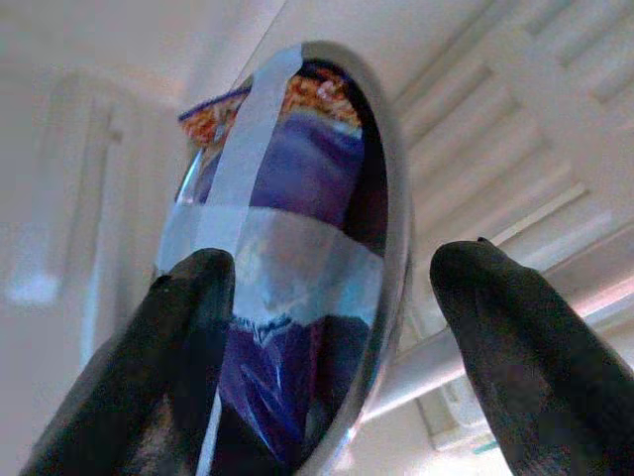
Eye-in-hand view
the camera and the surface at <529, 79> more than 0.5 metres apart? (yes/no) no
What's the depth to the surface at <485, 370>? about 7.7 centimetres
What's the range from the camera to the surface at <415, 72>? about 30.2 centimetres
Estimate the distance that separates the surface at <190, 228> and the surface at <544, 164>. about 19.2 centimetres
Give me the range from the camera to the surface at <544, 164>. about 22.2 centimetres
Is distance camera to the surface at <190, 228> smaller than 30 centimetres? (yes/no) yes
